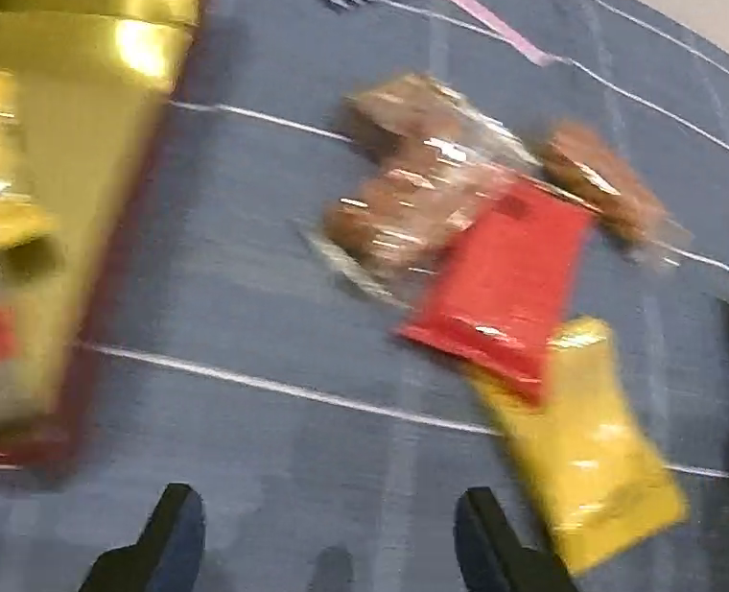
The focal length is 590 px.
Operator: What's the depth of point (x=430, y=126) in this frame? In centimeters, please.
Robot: 23.3 centimeters, roughly.
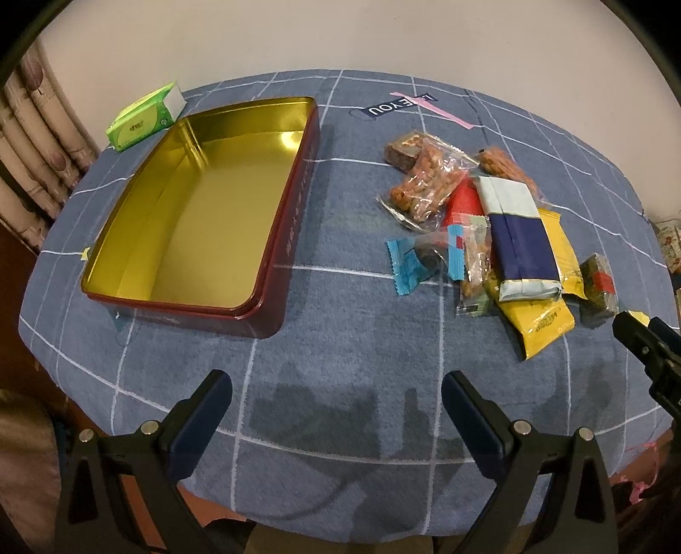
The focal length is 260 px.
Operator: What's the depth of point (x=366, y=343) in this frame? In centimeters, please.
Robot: 16.7 centimeters, roughly.
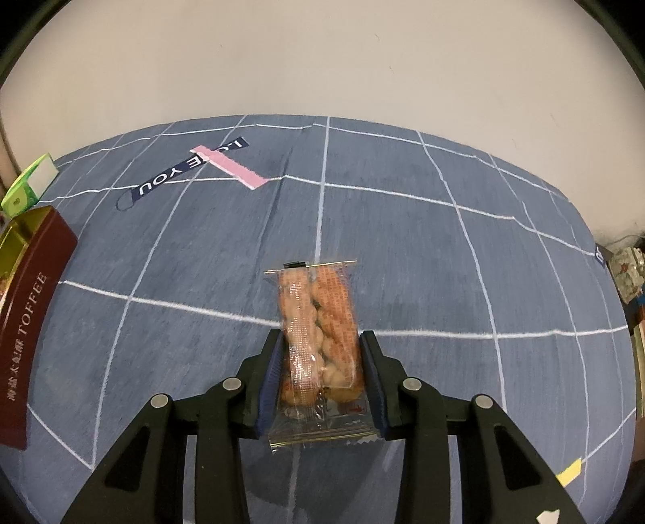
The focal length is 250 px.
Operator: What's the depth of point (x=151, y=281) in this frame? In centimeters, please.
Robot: 14.1 centimeters, roughly.
